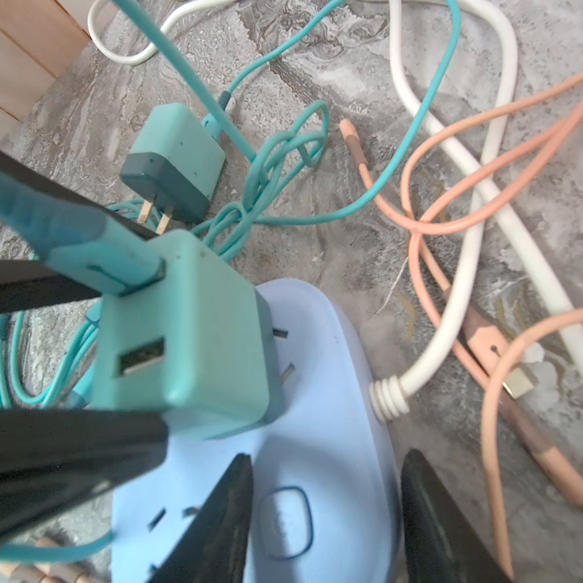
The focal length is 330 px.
(1) Someone told to hand over the left one of the teal plug near x=185, y=351 and the pale blue power strip near x=324, y=535, as seen in this photo, gives the teal plug near x=185, y=351. Was that wrong?
A. yes
B. no
Solution: B. no
(2) If this photo were mirrored horizontally, which would appear on the right, the teal plug near x=185, y=351 or the pale blue power strip near x=324, y=535?
A. the pale blue power strip
B. the teal plug
Solution: B. the teal plug
